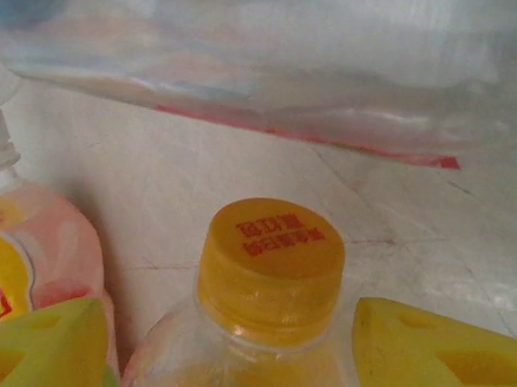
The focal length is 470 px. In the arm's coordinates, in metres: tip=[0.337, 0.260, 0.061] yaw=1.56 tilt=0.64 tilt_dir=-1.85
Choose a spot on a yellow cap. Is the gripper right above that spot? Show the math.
Yellow cap: at (269, 258)
Where the gripper would land: (229, 322)
Offset right in the image: about 0.007 m
Offset up in the image: about 0.016 m
Image right, in the arm's axes = (cos(yaw), sin(yaw)) = (cos(1.56), sin(1.56)) = (0.011, 1.000)
Image up, in the arm's axes = (-sin(yaw), cos(yaw)) = (-1.000, 0.011)
Move = offset right * image right + offset up * image up = 0.007 * (0.011, 1.000) + 0.016 * (-1.000, 0.011) = (-0.016, 0.007) m
New position = tip + move = (0.337, 0.260) + (-0.016, 0.007) = (0.321, 0.267) m
Distance to move = sqrt((-0.016)^2 + 0.007^2) = 0.017 m
Lined up (within 0.02 m)? 0.017 < 0.02, so yes
